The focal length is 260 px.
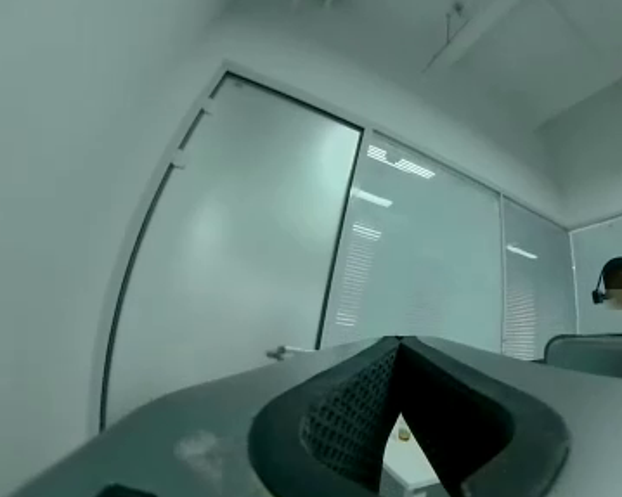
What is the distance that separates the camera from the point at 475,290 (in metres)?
1.508

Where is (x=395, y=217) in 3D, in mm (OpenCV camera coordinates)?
(482, -176, 1442)

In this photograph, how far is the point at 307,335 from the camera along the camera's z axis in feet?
4.081

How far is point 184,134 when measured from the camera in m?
1.210

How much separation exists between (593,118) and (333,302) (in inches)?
132.29

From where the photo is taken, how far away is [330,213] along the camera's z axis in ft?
4.464

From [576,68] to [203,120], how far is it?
10.593 feet

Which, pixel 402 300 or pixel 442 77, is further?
pixel 442 77

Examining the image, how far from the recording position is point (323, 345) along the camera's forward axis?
1.222m

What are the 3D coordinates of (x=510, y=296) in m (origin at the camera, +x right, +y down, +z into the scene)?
(1.427, 0.416, 1.565)

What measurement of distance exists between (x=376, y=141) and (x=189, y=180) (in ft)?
3.498

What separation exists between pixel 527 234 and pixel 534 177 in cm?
73.2

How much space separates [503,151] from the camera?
71.78 inches

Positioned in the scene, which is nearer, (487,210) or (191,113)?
(191,113)

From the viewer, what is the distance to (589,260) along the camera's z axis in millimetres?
1689

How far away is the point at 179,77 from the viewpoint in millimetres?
1227

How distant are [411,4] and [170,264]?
245.2cm

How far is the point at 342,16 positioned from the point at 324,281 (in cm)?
198.2

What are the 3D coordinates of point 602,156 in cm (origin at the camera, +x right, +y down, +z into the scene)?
(295.2, -88.5, 150.6)

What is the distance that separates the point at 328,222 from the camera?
1.350 m

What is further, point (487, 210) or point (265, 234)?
point (487, 210)
